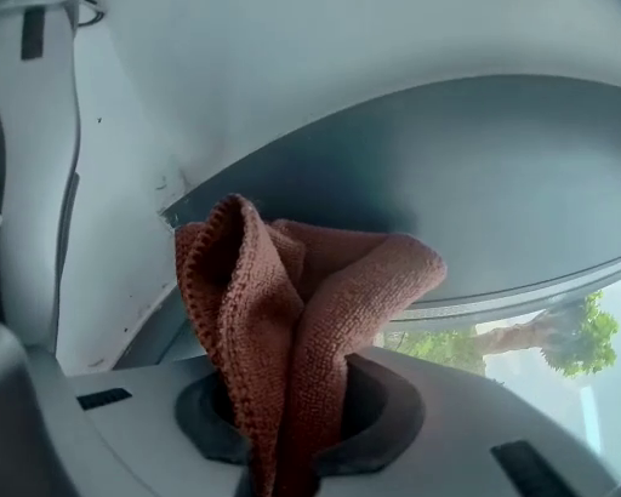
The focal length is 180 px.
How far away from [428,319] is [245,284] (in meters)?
0.121

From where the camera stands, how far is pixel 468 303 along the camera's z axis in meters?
0.097

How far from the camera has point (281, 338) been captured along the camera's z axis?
6.8cm

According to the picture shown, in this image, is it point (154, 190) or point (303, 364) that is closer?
point (303, 364)

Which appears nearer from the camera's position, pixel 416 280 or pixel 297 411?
pixel 297 411

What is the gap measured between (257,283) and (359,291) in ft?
0.134

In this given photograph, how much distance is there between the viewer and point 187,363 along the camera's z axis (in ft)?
0.210

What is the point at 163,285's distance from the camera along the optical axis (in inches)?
4.24

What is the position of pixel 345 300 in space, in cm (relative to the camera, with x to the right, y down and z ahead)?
(1.4, 2.0, 7.1)

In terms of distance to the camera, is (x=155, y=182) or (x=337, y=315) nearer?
(x=337, y=315)

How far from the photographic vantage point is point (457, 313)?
102mm

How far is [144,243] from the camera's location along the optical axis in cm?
10.5

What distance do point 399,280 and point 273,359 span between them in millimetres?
62

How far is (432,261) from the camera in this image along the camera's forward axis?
8.3 cm

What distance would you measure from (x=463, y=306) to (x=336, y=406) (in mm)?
102

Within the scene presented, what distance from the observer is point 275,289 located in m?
0.073

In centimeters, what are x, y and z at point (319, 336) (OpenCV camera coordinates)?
(0.3, 3.2, 6.4)

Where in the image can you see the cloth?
[296, 329]
